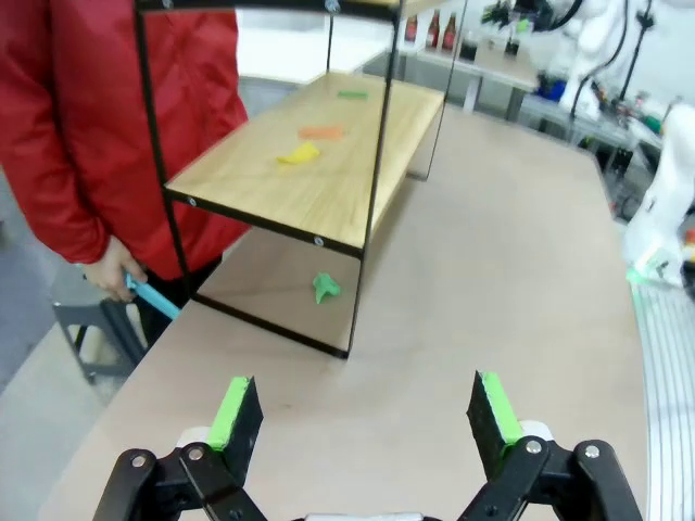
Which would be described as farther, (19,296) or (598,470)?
(19,296)

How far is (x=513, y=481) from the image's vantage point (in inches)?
3.22

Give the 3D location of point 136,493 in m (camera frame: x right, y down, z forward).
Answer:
(-0.053, 0.055, 0.075)

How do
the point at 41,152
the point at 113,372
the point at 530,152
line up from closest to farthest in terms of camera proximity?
the point at 41,152
the point at 530,152
the point at 113,372

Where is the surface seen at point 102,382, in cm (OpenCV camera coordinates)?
(-93.5, 43.0, 122.5)

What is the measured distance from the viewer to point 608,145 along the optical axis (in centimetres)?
190.8

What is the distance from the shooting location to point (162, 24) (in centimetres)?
42.2

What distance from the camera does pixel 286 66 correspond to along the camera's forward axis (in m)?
1.11

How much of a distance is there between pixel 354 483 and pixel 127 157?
49.2 centimetres

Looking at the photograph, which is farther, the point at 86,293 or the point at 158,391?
the point at 86,293

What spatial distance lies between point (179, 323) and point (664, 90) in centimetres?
398.5

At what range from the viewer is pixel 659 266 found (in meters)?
0.76

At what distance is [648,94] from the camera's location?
101.37 inches

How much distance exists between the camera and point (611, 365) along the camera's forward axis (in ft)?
1.44

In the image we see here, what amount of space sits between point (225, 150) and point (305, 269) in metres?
0.19

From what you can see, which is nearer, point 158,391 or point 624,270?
point 158,391

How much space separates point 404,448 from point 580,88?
1950mm

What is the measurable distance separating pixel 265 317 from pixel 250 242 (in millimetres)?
134

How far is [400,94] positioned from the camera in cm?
55.1

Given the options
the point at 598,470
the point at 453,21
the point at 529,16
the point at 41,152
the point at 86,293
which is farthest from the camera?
the point at 453,21

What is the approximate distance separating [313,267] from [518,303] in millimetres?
281

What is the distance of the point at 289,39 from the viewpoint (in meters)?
1.41

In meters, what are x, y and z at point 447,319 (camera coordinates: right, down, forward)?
(0.117, 0.064, 0.472)
